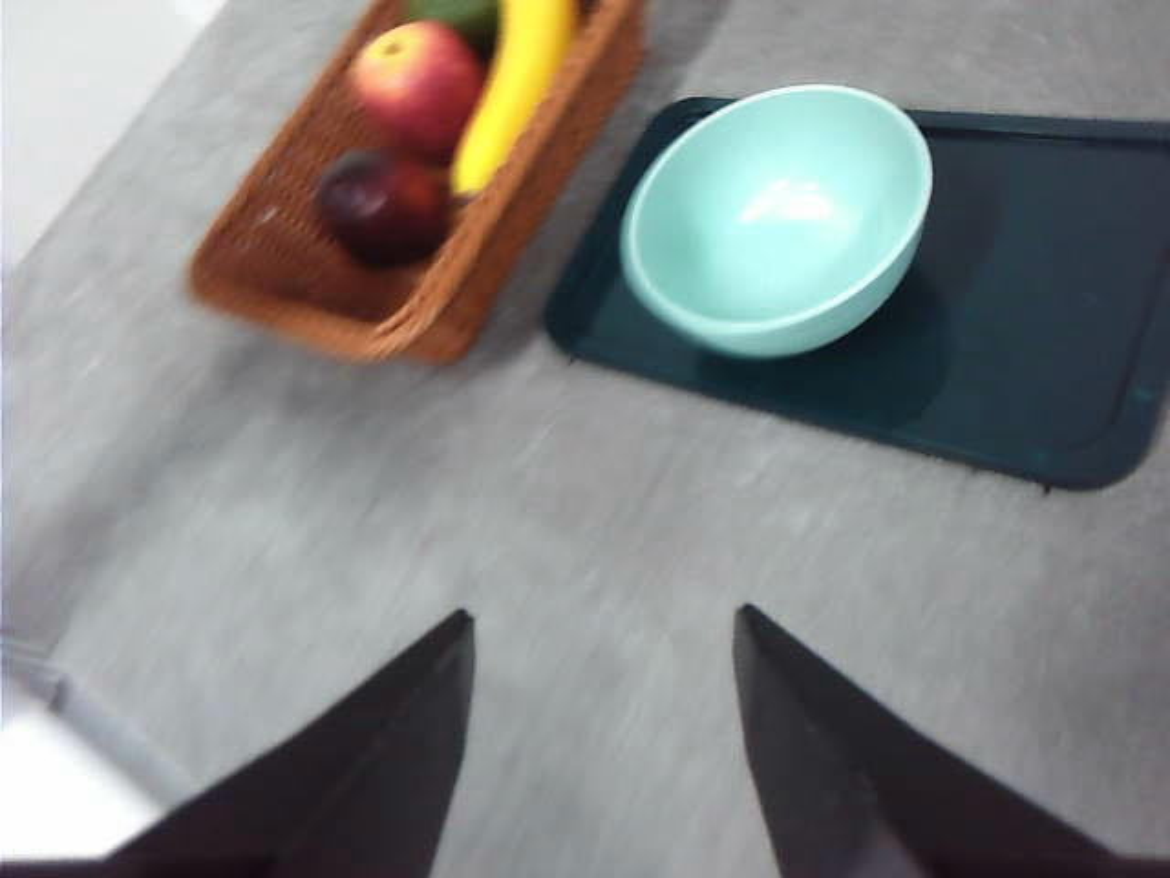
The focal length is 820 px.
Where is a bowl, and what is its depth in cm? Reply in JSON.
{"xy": [774, 227], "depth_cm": 37.9}
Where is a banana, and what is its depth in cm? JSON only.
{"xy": [538, 28], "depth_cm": 45.3}
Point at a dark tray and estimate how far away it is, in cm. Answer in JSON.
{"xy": [1013, 357], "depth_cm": 31.6}
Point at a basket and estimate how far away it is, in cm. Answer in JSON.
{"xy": [265, 266], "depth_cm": 49.3}
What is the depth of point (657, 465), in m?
0.362
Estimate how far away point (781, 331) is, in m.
0.300
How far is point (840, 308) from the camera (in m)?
0.293
